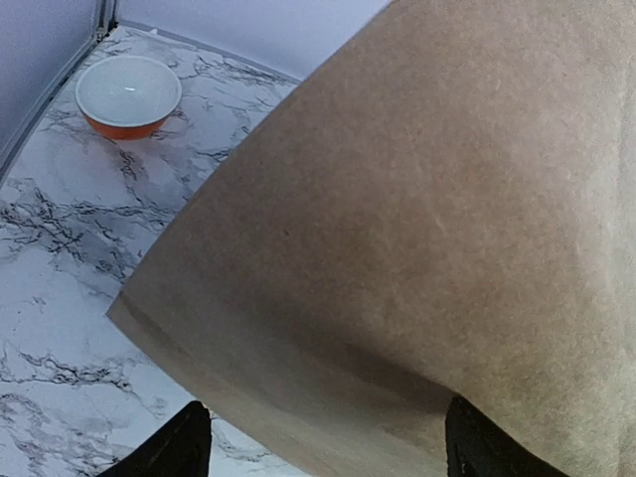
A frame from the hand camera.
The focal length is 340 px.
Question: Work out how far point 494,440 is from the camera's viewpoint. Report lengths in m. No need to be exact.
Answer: 0.06 m

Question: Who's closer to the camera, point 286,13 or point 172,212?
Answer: Point 172,212

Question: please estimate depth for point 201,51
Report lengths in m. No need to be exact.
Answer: 0.44 m

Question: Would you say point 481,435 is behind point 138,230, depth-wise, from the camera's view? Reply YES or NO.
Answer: NO

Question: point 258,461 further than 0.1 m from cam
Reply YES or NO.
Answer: YES

